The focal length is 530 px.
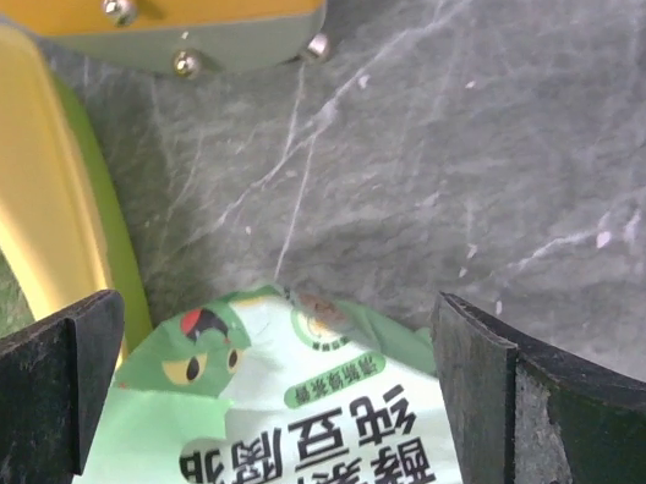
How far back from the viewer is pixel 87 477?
0.229 m

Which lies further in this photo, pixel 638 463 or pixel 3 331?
pixel 3 331

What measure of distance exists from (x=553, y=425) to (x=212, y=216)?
363 millimetres

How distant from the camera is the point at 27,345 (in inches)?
4.08

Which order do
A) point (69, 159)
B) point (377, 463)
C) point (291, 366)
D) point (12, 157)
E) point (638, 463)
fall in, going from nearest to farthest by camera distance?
point (638, 463), point (377, 463), point (291, 366), point (12, 157), point (69, 159)

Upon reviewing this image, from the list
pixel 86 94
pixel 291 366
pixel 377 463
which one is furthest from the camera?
pixel 86 94

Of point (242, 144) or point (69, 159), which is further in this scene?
point (242, 144)

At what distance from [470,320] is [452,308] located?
0.012 metres

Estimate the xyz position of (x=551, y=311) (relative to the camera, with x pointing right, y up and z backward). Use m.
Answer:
(0.142, -0.043, -0.338)

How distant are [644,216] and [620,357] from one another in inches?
3.39

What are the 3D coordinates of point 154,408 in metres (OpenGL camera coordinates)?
(-0.078, -0.077, -0.242)

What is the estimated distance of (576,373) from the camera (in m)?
0.091

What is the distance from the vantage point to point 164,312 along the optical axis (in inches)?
16.53

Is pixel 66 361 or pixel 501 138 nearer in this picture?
pixel 66 361

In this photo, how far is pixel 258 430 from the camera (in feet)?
0.840

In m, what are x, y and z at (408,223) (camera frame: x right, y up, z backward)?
(0.058, 0.013, -0.373)

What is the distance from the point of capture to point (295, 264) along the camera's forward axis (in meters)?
0.393

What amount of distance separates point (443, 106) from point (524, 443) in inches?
12.46

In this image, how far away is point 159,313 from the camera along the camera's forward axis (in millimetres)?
421

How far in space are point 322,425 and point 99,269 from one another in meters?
0.189

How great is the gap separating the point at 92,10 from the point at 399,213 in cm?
24.0

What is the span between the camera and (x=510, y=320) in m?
0.344

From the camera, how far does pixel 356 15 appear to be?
15.99 inches
